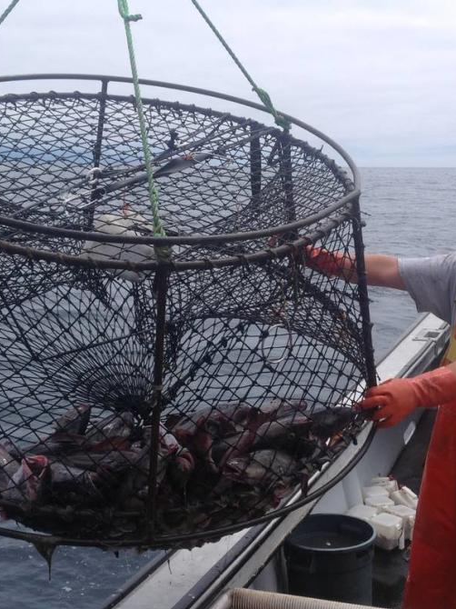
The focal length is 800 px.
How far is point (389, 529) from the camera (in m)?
4.914
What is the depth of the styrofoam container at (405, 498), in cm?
527.7
